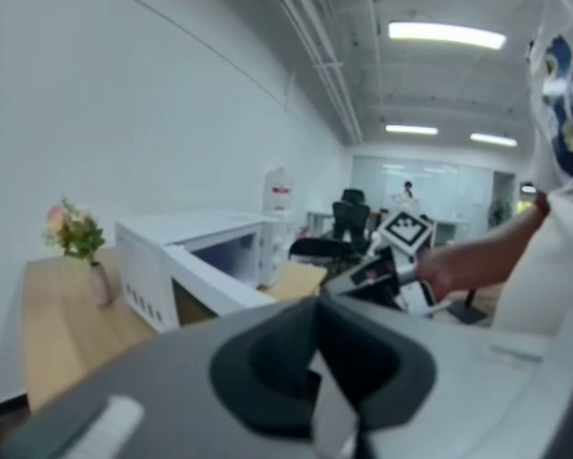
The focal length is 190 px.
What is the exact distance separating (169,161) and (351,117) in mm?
3136

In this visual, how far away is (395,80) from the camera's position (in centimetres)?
255.1

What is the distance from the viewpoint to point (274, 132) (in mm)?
1881

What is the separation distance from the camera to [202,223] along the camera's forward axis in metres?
0.491

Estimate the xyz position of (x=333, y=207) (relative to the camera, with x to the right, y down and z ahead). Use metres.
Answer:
(0.587, -0.271, 2.303)

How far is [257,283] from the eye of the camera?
64.5cm

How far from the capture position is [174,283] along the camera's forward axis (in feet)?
0.939

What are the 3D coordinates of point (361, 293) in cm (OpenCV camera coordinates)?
(10.7, 9.7, 25.8)

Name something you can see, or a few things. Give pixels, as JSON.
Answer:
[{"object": "microwave", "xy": [207, 247]}]

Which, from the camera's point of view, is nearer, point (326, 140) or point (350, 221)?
point (350, 221)

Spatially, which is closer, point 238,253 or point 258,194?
point 238,253

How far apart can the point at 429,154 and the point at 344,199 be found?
3.628 metres

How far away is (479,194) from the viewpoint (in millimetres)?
3227

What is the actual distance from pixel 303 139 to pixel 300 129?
16.1cm

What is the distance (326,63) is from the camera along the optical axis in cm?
161.5

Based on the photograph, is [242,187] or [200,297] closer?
[200,297]

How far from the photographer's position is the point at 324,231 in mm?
3904

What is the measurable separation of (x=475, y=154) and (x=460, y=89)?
6.539ft
